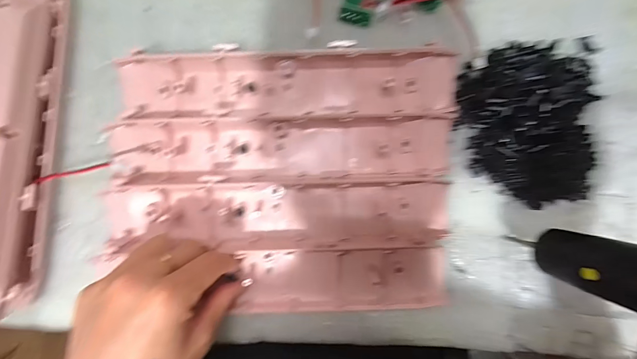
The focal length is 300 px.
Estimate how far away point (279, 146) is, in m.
0.231
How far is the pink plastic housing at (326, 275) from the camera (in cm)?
24.0
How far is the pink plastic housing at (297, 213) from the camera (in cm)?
24.1
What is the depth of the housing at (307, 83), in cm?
24.7
